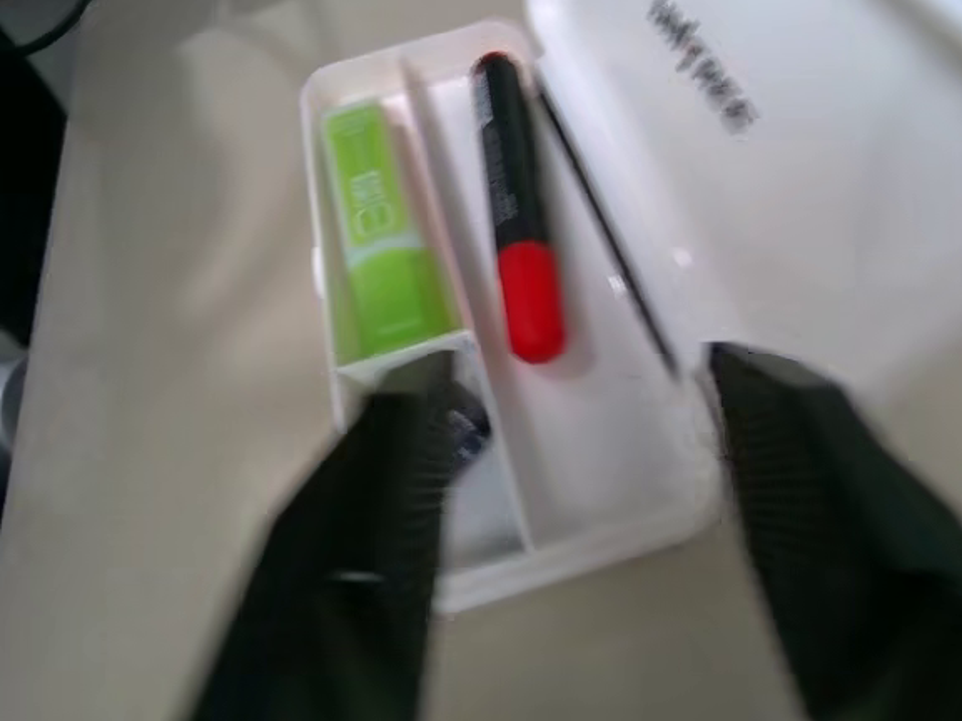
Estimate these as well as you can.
Q1. Which image half, right or left, should the arm drop a lid in so it is on the other side from the thin black strip at (665, 352)?
A1. left

Q2. A hand sweeping in sideways from the right side of the frame would come level with which one first, the thin black strip at (665, 352) or the green highlighter at (403, 306)?
A2. the thin black strip

